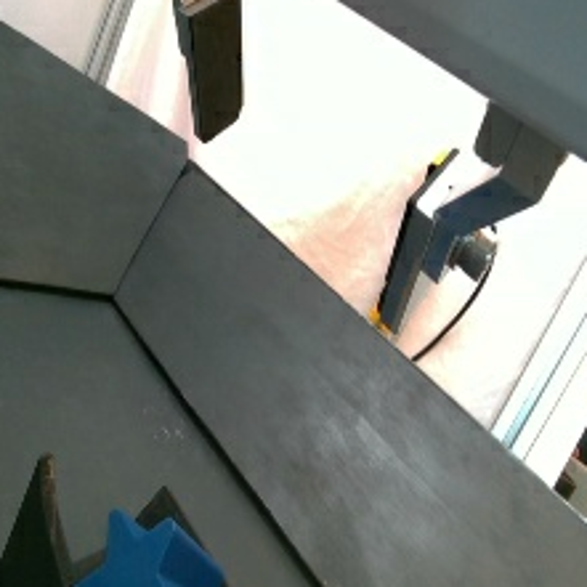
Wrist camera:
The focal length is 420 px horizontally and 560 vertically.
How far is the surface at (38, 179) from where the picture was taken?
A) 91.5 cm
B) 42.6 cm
B

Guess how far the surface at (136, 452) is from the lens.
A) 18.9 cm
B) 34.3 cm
B

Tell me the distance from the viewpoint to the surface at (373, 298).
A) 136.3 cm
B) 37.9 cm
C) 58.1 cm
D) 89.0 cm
C

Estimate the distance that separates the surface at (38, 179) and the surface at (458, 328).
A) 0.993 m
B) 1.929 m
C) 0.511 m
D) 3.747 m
C

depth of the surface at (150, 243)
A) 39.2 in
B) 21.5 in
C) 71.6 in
B

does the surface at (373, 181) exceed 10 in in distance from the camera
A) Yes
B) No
A

